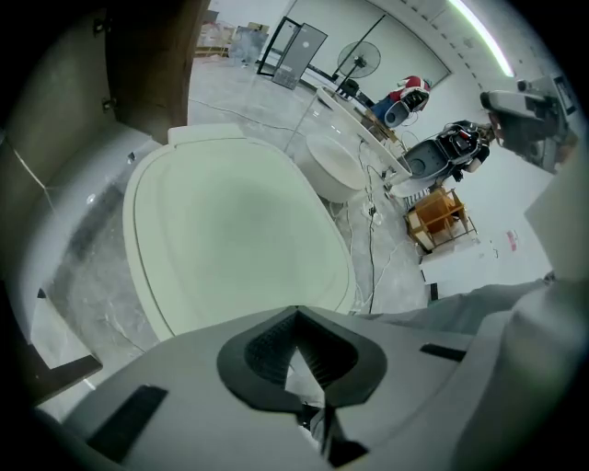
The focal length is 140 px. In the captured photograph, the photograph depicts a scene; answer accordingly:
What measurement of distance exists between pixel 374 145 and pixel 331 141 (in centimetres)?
53.6

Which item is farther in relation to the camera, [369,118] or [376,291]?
[376,291]

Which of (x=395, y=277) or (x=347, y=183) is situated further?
(x=395, y=277)

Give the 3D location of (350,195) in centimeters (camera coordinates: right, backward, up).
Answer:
(30.2, -71.8, 22.9)

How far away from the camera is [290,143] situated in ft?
2.985

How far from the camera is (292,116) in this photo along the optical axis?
1.131 meters

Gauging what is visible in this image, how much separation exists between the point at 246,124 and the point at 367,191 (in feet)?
3.794

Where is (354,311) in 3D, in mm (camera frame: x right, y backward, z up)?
(304, -628, -381)

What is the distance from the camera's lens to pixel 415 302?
98.9 centimetres

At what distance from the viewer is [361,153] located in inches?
64.10

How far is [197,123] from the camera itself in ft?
2.000

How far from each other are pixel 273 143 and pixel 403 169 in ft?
2.558

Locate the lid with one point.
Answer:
(230, 240)

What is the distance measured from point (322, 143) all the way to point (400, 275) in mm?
1169

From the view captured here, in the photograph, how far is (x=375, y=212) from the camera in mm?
1022

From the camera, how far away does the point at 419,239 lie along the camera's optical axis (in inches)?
53.90

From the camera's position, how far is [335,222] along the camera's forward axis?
79.4 cm
